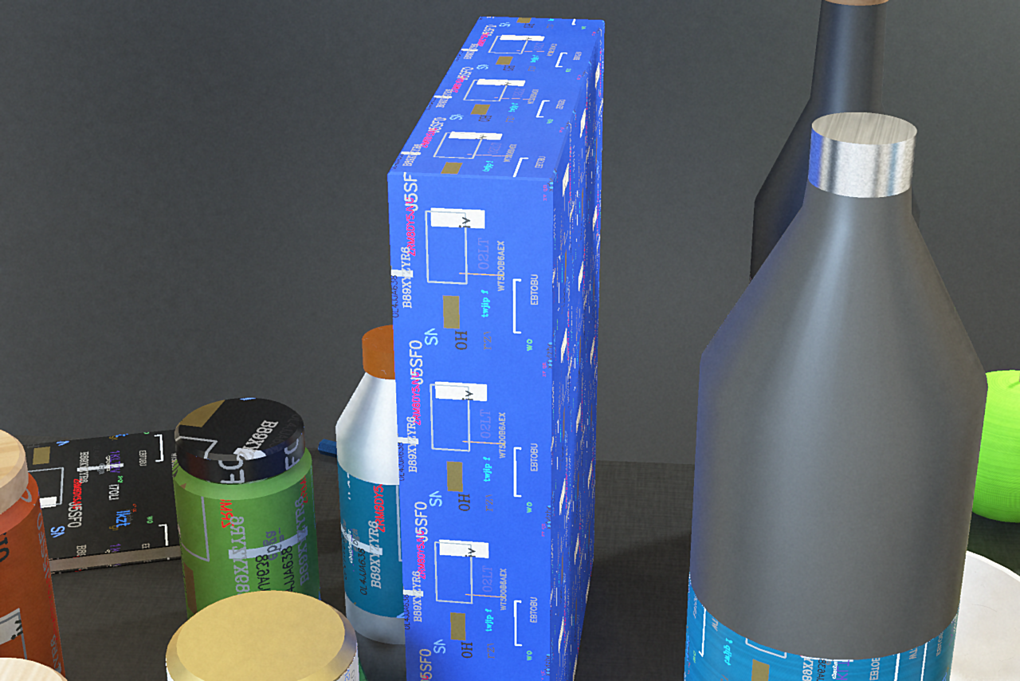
What is the distance between the camera and the box at pixel x=500, y=352 in inches? Return JSON.
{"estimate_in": 22.7}
What is the distance between the camera and the jar at pixel x=245, y=501 in inches? Return JSON.
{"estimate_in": 28.6}
What is the distance between the camera and the bottle at pixel x=837, y=439 in inches? Return JSON.
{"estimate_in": 19.0}
